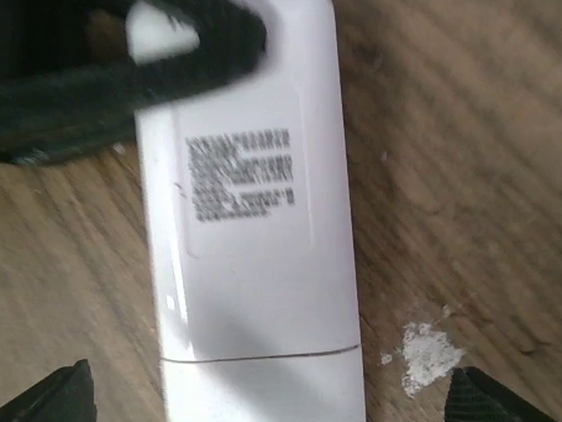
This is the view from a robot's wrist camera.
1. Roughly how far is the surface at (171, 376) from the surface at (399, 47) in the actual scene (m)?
Roughly 0.115 m
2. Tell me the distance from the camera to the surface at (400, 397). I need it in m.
Roughly 0.136 m
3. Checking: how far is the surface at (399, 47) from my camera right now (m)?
Roughly 0.146 m
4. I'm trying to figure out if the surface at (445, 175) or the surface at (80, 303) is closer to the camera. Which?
The surface at (445, 175)
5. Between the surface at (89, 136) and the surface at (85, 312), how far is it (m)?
Roughly 0.067 m
